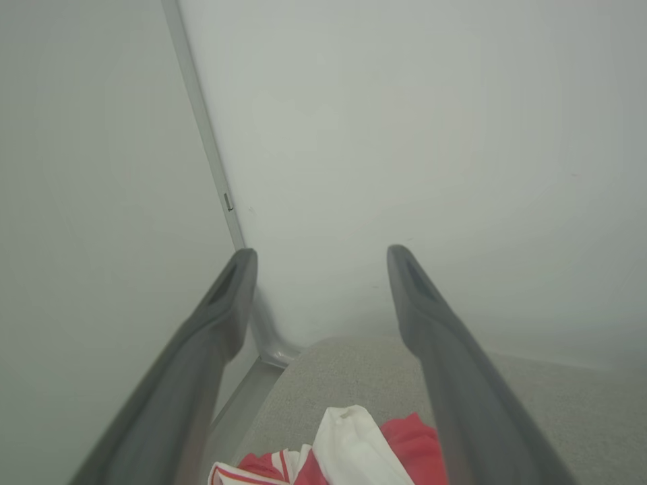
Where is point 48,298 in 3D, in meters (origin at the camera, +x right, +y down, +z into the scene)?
(-0.331, 0.068, 0.397)

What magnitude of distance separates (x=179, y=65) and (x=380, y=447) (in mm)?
602

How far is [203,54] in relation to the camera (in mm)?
562

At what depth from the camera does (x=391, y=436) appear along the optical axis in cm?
28.0

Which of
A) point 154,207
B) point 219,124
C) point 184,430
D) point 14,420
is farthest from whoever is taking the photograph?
point 219,124

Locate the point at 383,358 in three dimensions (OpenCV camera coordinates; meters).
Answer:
(0.073, 0.144, 0.409)

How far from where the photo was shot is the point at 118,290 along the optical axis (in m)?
0.469

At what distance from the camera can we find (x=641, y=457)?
0.847ft

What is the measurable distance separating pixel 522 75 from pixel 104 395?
691mm

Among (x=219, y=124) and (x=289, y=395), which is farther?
(x=219, y=124)

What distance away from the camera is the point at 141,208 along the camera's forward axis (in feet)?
1.615

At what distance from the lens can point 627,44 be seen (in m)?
0.325

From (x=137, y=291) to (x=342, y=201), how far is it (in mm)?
349

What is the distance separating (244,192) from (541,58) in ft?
1.741

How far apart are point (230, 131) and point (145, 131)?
159 mm

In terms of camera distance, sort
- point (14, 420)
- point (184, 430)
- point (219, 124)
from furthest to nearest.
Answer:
point (219, 124)
point (14, 420)
point (184, 430)

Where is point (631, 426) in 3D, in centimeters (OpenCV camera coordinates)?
(28.7, 17.2, 28.5)

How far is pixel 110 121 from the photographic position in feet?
1.469

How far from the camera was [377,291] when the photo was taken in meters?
0.636

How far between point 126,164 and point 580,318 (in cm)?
71.5

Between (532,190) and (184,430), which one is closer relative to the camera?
(184,430)

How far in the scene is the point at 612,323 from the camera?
1.529 ft

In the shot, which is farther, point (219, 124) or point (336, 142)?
point (219, 124)
